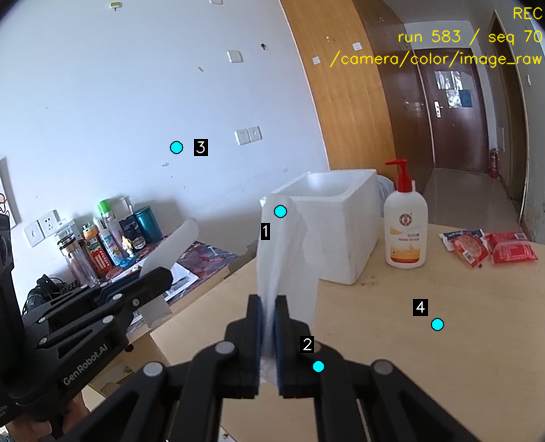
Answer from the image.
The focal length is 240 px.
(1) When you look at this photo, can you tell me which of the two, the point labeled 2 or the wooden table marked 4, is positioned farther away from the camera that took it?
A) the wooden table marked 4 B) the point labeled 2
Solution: A)
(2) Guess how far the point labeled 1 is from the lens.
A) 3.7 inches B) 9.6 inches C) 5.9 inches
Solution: C)
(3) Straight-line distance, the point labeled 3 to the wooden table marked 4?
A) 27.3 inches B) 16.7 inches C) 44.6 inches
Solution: C)
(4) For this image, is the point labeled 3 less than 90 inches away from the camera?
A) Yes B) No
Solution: A)
